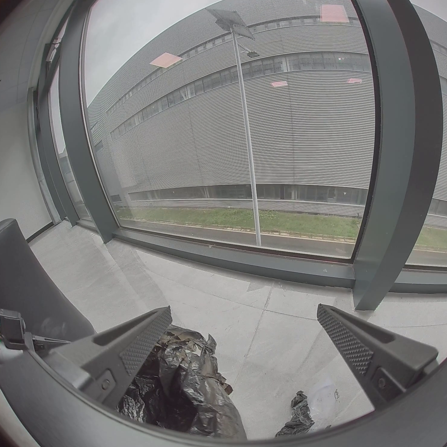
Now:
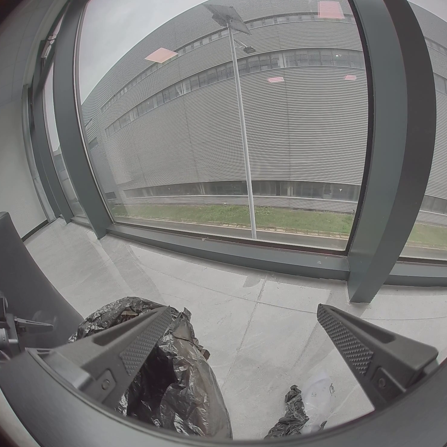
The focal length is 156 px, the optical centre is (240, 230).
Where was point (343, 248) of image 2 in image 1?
[349, 256]
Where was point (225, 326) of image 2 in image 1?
[232, 333]
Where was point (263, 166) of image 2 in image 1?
[267, 170]
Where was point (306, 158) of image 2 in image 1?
[311, 163]
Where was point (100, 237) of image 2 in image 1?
[106, 241]
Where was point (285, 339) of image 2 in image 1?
[291, 346]
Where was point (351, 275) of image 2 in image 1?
[356, 283]
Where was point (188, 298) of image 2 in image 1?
[196, 305]
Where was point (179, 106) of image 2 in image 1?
[182, 111]
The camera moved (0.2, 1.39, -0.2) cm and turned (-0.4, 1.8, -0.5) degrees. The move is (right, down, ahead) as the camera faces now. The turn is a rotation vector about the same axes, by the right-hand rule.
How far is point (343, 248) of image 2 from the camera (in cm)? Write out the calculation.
Same point in image 1: (349, 256)
Lens distortion: too large to triangulate
Estimated depth ≈ 45.2 cm
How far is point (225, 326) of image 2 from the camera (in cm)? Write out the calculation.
Same point in image 1: (232, 333)
Lens distortion: too large to triangulate
Estimated depth ≈ 36.2 cm
